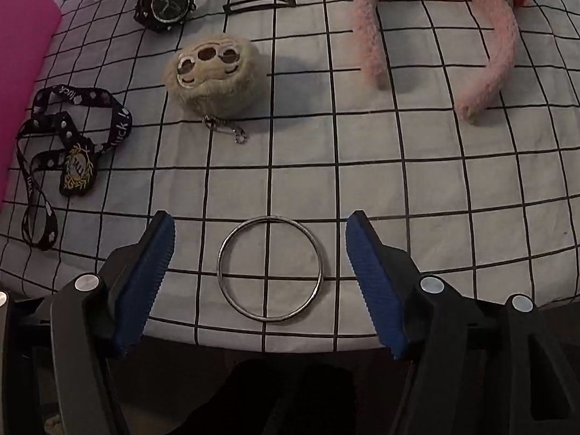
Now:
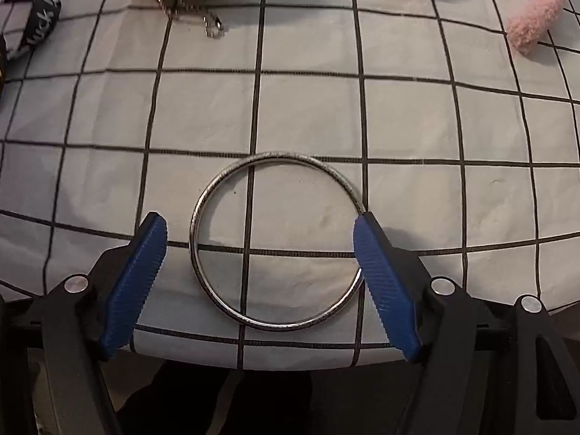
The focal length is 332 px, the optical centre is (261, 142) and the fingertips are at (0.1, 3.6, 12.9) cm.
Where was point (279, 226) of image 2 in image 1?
[284, 261]
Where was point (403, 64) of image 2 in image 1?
[367, 152]
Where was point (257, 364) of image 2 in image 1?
[273, 348]
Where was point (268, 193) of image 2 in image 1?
[278, 241]
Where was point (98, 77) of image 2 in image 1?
[167, 171]
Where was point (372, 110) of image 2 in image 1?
[343, 187]
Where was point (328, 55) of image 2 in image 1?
[314, 151]
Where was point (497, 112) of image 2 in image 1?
[439, 176]
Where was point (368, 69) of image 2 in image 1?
[341, 159]
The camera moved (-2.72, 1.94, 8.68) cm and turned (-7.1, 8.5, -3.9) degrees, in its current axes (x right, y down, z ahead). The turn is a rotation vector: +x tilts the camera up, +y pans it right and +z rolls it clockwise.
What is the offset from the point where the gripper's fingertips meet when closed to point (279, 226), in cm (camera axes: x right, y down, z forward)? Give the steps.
Same point in image 1: (284, 261)
Lens distortion: small
Corrected for the turn = (284, 261) rotated by (7.1, -8.5, 3.9) degrees = (228, 216)
Disparity in x = 228 - 279 = -51 px
Pixels from centre = 228 - 261 = -33 px
Depth = (focal length · move right - pixels from centre · move ahead) / disparity = (332 · (-2.72) - (-33) · 8.68) / (-51) = (-903.04 - (-286.44)) / (-51) = -616.6 / (-51) = 12.1 cm
Right of the camera = (x - centre x) · depth / focal length = (279 - 261) · 12.1 / 332 = 0.7 cm
Down from the camera = (y - centre y) · depth / focal length = (226 - 142) · 12.1 / 332 = 3.1 cm
From the fingertips = (right, down, depth) - fingertips = (0.7, 3.1, 12.1) - (0.1, 3.6, 12.9) = (0.6, -0.5, -0.8) cm
If I closed now, would that point be between the fingertips? yes
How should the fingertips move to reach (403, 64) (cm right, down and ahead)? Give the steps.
Same point in image 1: (367, 152)
Lens distortion: too large to triangulate
Depth by eye ≈ 14.3 cm
Right of the camera ≈ 6.7 cm
Down from the camera ≈ -3.7 cm
From the fingertips = (right, down, depth) - fingertips = (6.7, -3.7, 14.3) - (0.1, 3.6, 12.9) = (6.6, -7.3, 1.4) cm
If I closed now, would that point be between the fingertips? no
